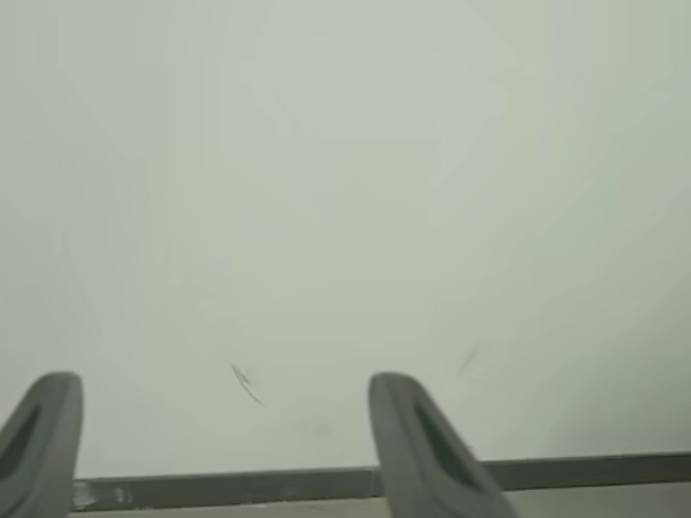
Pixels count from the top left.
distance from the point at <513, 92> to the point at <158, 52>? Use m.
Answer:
0.370 m
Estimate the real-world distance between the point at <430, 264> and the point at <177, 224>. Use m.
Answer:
0.295 m
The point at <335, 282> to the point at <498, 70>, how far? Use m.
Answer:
0.283 m
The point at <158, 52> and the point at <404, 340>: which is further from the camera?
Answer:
the point at <404, 340>
